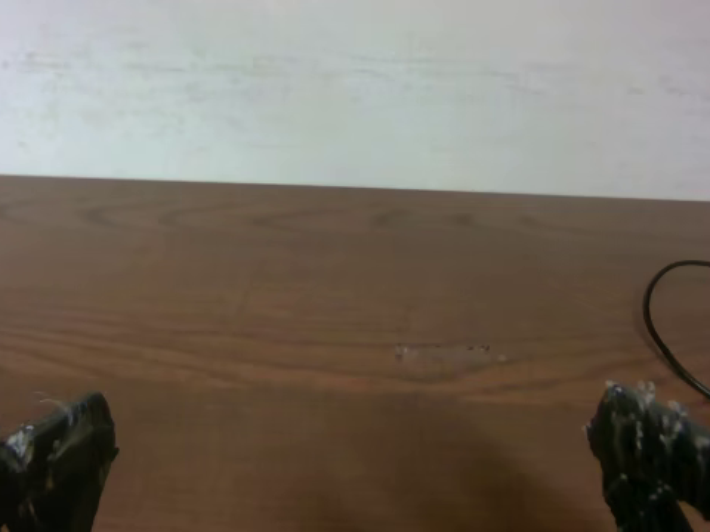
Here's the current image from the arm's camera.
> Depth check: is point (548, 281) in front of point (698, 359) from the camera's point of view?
nope
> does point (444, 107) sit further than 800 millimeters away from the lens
nope
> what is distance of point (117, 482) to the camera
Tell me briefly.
Seen from the camera, point (117, 482) lies at a depth of 261 millimeters.
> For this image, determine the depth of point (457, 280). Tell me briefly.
Point (457, 280) is at a depth of 442 millimeters.
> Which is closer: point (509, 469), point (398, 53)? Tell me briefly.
Looking at point (509, 469) and point (398, 53), the camera sits closer to point (509, 469).
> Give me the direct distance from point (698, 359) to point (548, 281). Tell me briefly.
Straight-line distance, point (698, 359) to point (548, 281): 128 millimeters.
